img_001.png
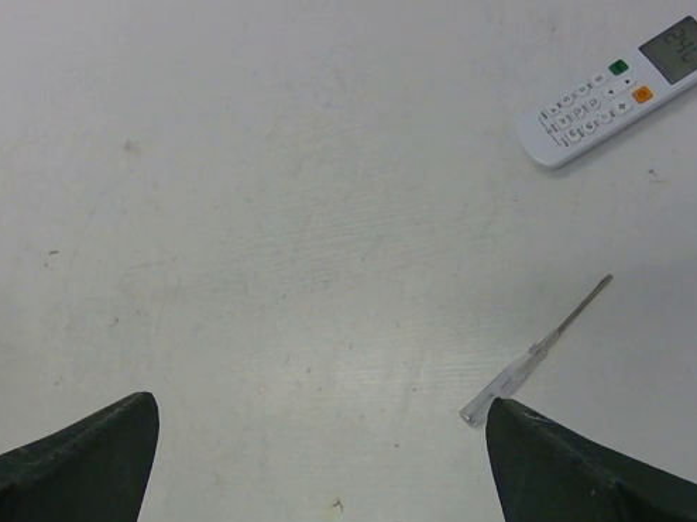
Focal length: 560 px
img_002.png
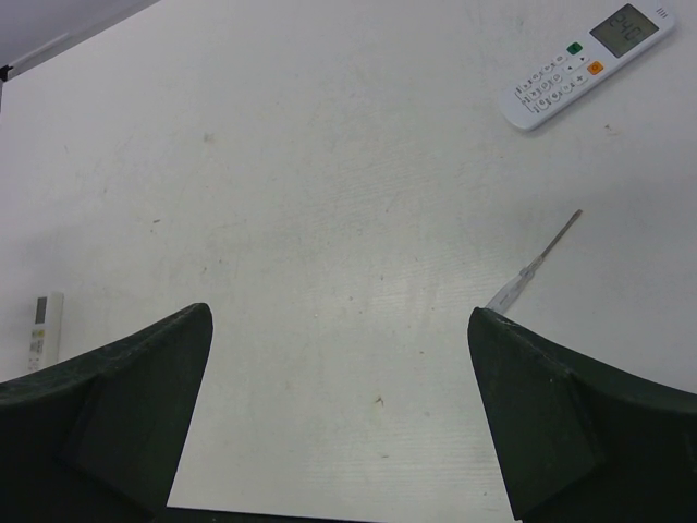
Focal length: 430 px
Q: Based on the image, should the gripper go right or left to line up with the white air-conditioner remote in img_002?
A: Right
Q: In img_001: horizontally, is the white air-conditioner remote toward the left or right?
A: Right
